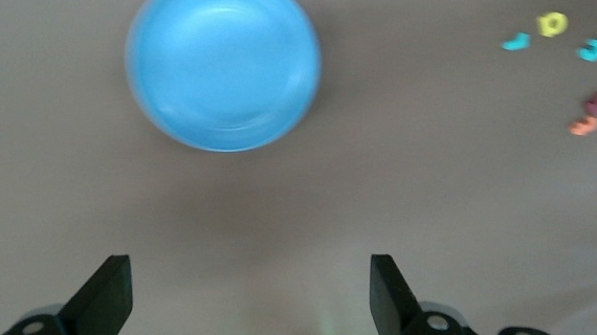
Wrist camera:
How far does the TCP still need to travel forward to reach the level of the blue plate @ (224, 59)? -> approximately 29.2 cm
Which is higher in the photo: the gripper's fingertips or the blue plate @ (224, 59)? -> the blue plate @ (224, 59)
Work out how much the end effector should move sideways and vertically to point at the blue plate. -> 4.8 cm left, 9.3 cm up
